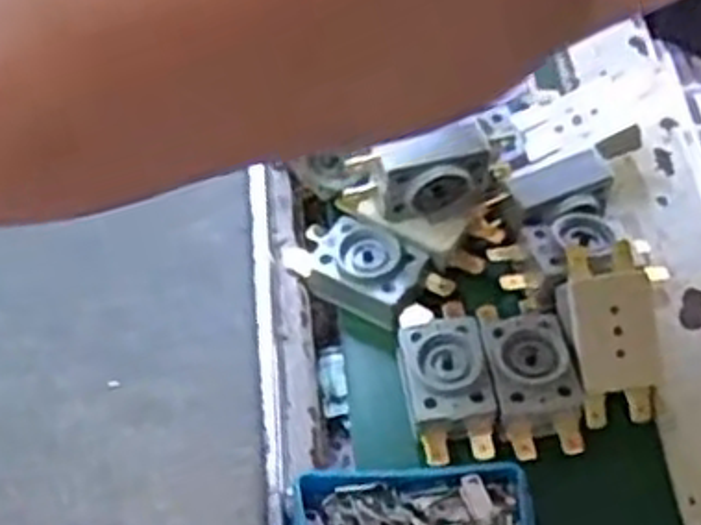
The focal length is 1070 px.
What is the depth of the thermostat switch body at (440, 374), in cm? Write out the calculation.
Edges: (447, 306), (483, 461)
True span ≈ 5.4 cm
Span in pixels = √((483 - 447)² + (461 - 306)²) = 159 px
Distance = focal length × true span / span in pixels = 1070 × 5.4 / 159 = 36.3 cm
